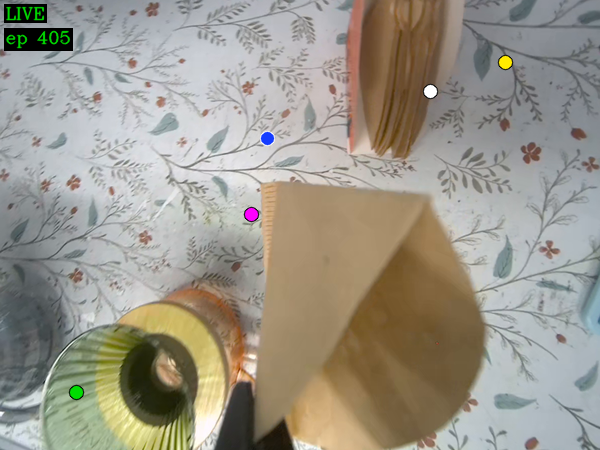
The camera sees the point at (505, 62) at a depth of 33 cm.
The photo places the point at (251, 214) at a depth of 34 cm.
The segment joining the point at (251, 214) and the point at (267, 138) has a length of 7 cm.
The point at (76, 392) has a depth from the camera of 20 cm.
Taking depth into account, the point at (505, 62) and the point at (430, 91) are 12 cm apart.
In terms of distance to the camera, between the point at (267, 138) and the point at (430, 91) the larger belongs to the point at (267, 138).
